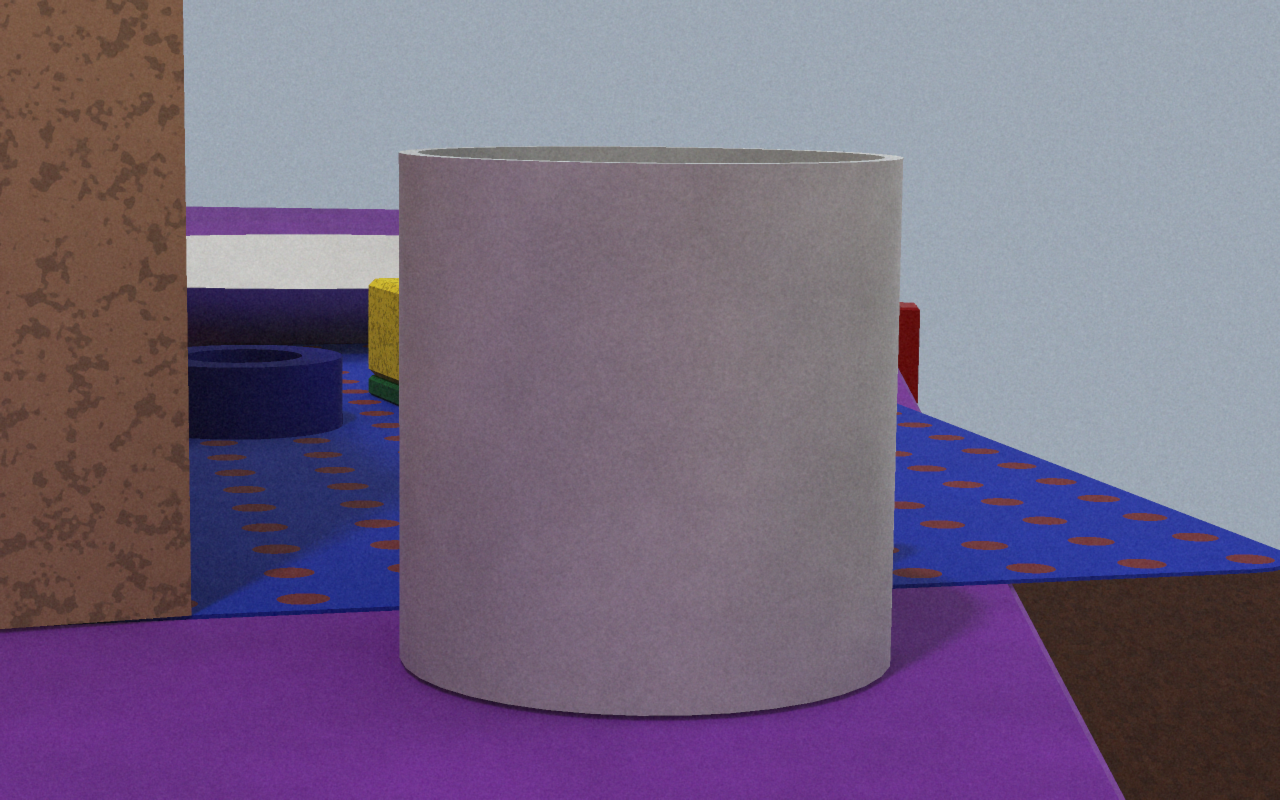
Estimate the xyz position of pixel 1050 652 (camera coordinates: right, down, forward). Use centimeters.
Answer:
(73.8, 45.4, 436.9)

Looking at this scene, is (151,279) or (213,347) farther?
(213,347)

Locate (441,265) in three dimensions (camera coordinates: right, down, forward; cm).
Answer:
(-3.1, -2.1, 37.5)

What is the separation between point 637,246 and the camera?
359 mm

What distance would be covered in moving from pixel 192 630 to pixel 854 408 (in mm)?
127

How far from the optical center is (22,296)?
0.415m

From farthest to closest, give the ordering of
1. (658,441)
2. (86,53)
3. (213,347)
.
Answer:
(213,347)
(86,53)
(658,441)

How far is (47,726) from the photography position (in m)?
0.362

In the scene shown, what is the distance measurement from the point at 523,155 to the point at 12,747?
14.0cm

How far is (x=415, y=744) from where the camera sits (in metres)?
0.354

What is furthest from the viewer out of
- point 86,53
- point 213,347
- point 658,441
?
point 213,347

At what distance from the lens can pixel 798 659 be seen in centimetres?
37.5

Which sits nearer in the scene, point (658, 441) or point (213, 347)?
point (658, 441)

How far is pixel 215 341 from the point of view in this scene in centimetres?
86.4

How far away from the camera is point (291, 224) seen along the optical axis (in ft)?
5.024

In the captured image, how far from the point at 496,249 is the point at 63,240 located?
9.2cm

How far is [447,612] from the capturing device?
1.250ft

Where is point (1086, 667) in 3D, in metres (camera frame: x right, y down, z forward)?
(0.783, 0.469, 4.261)

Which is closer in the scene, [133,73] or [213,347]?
[133,73]

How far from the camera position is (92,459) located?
0.423 meters

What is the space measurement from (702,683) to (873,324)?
62mm

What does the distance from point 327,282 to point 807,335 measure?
679mm

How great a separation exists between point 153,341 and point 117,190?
2.7 cm
